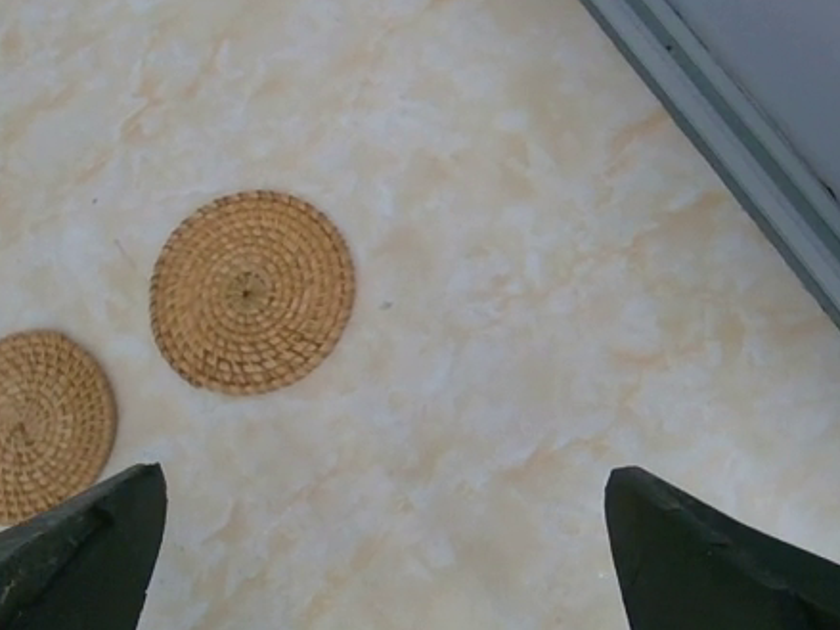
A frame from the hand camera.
How far forward of the tool tip is the tan woven rattan coaster at (x=253, y=278), along the tool axis?
about 20.2 centimeters
How far does the tan woven rattan coaster at (x=253, y=278) sit to either side of the jaws?
left: 7.1 centimeters
